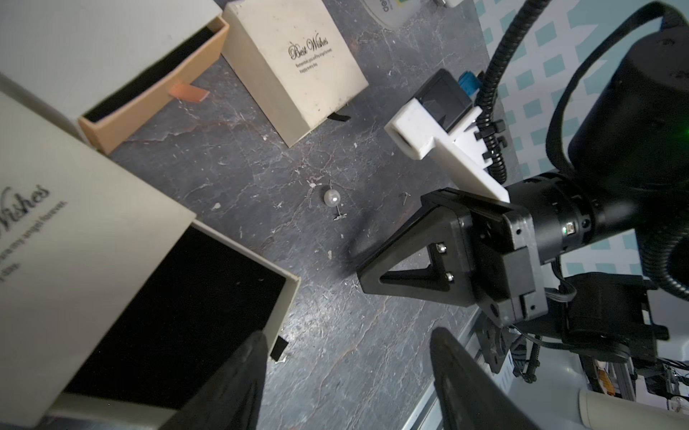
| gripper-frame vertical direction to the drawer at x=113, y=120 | Up |
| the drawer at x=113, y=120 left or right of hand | Left |
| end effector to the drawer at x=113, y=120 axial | 0.04 meters |
